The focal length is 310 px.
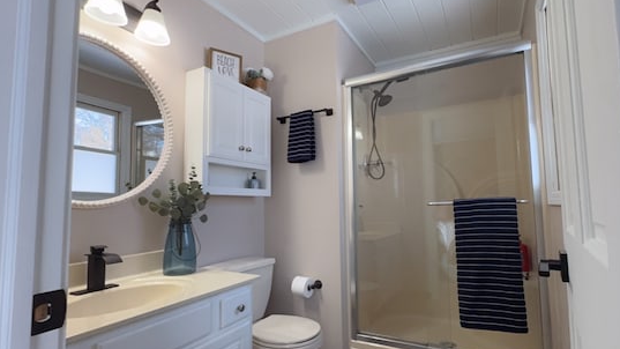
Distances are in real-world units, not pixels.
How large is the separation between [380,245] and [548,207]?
117 cm

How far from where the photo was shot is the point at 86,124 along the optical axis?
1442mm

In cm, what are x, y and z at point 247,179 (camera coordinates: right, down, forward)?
(-42, 4, 215)

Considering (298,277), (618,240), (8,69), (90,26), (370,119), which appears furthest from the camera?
(370,119)

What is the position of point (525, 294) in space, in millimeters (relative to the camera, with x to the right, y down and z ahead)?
(1294, 715, 1723)

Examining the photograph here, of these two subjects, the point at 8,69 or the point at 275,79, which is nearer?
the point at 8,69

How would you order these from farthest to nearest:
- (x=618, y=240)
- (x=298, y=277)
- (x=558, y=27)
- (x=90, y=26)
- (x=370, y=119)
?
(x=370, y=119) > (x=298, y=277) > (x=90, y=26) > (x=558, y=27) > (x=618, y=240)

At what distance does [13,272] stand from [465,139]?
2583 millimetres

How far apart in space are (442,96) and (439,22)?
0.54 m

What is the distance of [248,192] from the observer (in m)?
2.02

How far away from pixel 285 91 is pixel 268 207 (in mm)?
879

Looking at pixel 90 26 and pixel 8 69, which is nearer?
pixel 8 69

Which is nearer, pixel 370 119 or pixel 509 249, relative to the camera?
pixel 509 249

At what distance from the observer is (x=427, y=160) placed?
2.46 metres

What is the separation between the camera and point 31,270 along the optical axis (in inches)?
21.6

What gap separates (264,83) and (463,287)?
1810 millimetres

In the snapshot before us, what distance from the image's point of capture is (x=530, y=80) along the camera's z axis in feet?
5.51

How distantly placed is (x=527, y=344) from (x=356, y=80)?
199 cm

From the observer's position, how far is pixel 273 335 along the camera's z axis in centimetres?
161

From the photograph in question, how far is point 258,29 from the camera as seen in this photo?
2.35m

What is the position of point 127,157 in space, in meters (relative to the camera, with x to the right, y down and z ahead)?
(-0.89, -0.08, 1.57)

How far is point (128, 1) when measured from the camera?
5.29 feet

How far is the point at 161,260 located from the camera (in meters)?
1.63
